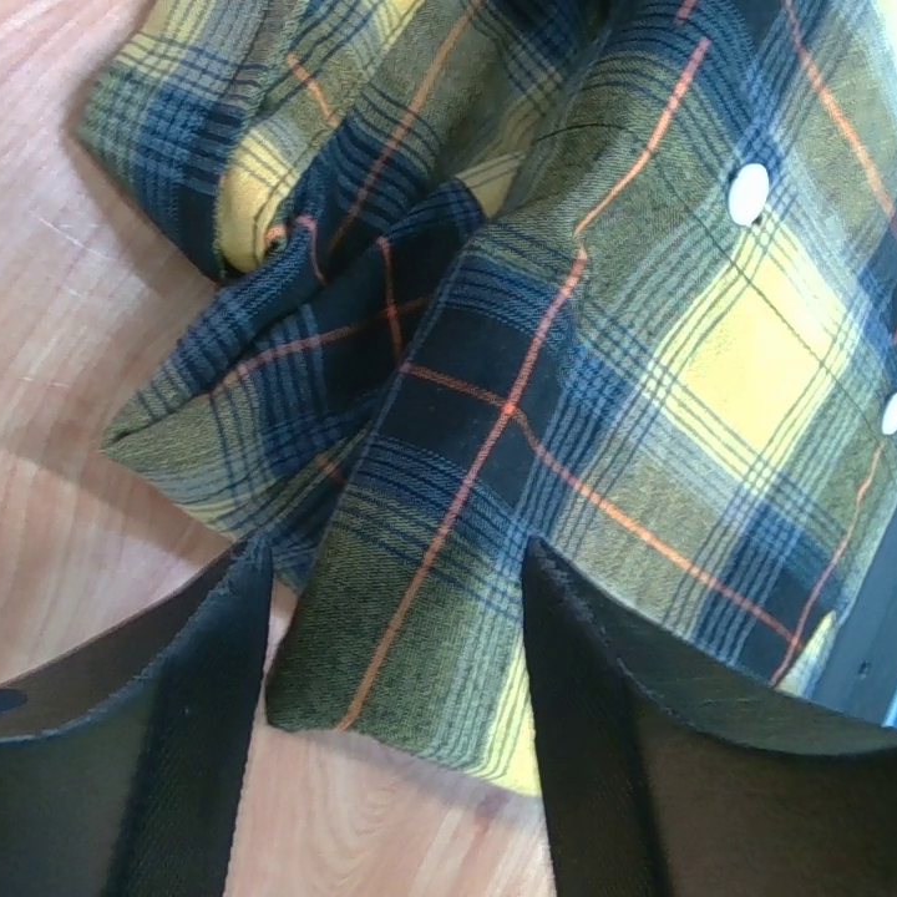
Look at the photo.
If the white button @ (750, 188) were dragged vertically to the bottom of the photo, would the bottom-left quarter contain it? no
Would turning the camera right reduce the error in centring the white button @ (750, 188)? yes
